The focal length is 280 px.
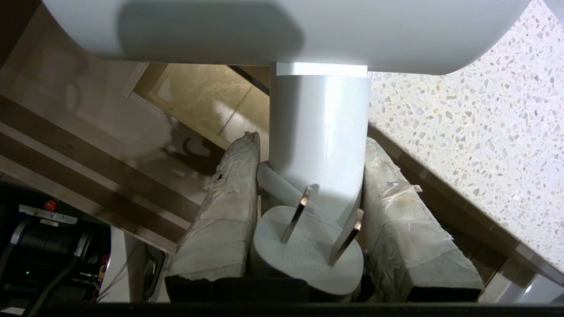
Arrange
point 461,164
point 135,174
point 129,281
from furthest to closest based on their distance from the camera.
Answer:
point 129,281, point 135,174, point 461,164

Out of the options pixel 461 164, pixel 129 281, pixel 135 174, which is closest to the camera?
pixel 461 164

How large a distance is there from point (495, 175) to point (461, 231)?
1.846 ft

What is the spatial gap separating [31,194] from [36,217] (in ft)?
0.20

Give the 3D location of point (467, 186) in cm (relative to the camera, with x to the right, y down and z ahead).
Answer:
(12.1, 1.8, 18.5)

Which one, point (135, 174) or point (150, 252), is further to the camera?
point (150, 252)

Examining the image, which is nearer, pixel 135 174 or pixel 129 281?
pixel 135 174

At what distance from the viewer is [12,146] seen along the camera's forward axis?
0.50 meters

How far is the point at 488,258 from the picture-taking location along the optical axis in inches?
22.63

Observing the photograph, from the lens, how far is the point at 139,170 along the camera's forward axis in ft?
1.96

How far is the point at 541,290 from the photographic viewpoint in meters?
0.51

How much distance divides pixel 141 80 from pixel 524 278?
0.84m

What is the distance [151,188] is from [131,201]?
0.169 ft

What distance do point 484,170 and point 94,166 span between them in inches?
25.13

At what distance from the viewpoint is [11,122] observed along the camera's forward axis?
527 mm

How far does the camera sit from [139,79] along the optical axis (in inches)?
22.83

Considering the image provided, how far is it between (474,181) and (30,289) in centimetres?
103.6

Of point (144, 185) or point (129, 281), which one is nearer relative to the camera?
point (144, 185)

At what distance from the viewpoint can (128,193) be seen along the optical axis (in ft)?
1.88

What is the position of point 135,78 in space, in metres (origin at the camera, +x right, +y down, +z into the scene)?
(-0.306, -0.167, 0.578)

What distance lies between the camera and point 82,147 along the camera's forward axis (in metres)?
0.56

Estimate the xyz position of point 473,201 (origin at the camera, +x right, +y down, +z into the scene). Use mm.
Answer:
(126, 28, 186)

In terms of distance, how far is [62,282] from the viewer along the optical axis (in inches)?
29.43
